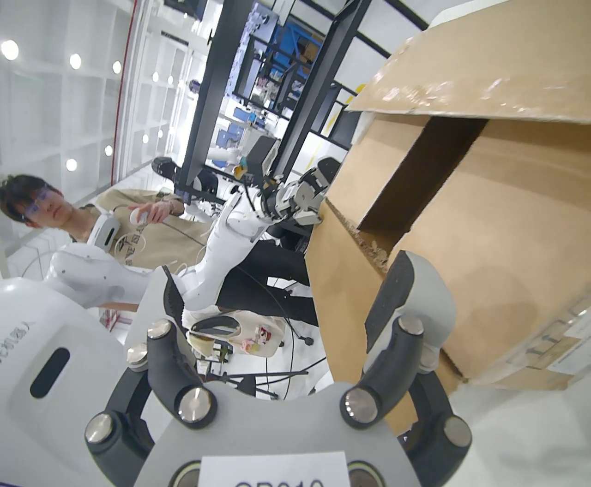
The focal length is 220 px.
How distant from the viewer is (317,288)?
0.300 meters

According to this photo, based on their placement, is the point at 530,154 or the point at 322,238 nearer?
the point at 530,154

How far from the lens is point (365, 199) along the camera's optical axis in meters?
0.267

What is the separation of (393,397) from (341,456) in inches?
0.85

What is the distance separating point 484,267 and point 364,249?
0.116 meters

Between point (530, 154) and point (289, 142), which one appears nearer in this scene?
point (530, 154)

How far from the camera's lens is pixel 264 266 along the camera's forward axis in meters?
1.057

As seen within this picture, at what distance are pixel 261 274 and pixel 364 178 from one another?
847 millimetres

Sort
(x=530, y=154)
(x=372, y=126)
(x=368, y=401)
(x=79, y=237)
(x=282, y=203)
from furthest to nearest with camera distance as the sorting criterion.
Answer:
1. (x=79, y=237)
2. (x=282, y=203)
3. (x=372, y=126)
4. (x=530, y=154)
5. (x=368, y=401)

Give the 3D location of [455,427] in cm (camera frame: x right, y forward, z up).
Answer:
(4.7, 6.2, -5.5)

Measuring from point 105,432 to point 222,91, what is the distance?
1055mm

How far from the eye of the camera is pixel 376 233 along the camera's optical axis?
0.878ft

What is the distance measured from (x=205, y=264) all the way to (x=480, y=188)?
24.25 inches

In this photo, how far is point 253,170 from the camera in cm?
38.8

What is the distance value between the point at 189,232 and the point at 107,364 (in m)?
0.708

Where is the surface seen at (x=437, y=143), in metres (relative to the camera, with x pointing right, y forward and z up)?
(0.147, 0.223, 0.100)

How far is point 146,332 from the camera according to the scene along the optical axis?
81mm

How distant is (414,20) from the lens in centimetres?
55.2

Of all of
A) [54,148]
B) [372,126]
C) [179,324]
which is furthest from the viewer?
[54,148]

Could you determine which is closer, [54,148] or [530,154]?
[530,154]

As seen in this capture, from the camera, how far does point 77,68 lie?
3.090m

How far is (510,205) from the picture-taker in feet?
0.410

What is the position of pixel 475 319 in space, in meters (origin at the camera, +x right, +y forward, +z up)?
(0.103, 0.124, -0.045)
